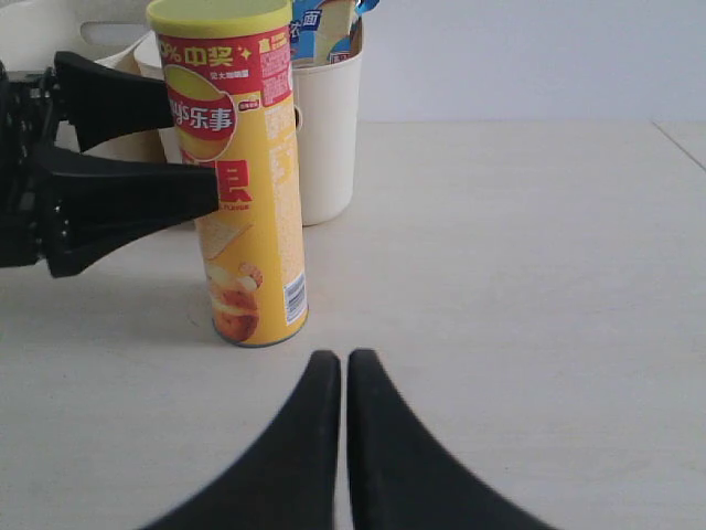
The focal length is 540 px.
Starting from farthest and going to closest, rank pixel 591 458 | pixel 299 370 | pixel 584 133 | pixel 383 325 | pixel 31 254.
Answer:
1. pixel 584 133
2. pixel 383 325
3. pixel 299 370
4. pixel 591 458
5. pixel 31 254

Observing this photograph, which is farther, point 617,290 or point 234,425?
point 617,290

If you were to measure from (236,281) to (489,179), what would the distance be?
310 millimetres

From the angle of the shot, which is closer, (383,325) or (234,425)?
(234,425)

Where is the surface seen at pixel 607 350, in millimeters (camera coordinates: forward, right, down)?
(357, 167, 71)

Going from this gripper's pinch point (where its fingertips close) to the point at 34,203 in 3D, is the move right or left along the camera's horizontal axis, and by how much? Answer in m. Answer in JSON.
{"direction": "left", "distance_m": 0.126}

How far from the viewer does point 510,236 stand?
18.20 inches

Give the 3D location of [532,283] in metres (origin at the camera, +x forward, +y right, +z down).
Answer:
(0.412, 0.137, 0.031)

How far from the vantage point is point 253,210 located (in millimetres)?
302

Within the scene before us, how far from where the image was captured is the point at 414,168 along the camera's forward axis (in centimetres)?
56.5

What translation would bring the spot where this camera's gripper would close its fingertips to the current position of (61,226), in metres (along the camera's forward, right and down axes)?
(0.105, -0.118, -0.038)

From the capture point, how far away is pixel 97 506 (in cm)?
27.5

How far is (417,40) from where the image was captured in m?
0.60

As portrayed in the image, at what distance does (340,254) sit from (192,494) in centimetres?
21.5

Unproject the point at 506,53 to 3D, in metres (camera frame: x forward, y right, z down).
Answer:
(0.611, 0.174, -0.211)

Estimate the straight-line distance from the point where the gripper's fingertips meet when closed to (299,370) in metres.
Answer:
0.23

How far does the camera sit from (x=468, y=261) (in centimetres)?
43.5

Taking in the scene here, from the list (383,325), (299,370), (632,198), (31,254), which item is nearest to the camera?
(31,254)

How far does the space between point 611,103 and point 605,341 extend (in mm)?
382

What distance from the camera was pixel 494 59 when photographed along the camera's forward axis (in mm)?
614

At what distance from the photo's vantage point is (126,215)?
0.785ft

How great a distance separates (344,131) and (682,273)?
0.927ft

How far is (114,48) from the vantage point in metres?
0.61

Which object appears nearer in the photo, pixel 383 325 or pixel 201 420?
pixel 201 420

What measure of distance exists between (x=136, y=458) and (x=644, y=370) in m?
0.31

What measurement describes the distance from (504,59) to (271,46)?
16.80 inches

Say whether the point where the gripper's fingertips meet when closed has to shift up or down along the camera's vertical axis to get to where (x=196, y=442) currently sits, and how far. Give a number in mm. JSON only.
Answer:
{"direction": "down", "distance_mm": 79}
